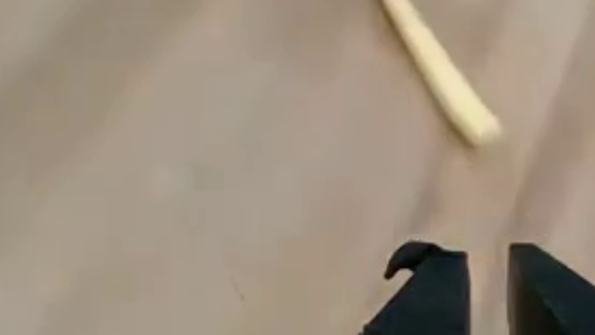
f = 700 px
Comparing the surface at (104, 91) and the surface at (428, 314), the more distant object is the surface at (104, 91).
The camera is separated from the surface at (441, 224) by 33 cm.
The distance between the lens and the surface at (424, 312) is 8 cm.
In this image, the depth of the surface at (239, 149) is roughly 33 cm.
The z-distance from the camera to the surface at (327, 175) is 33 cm.
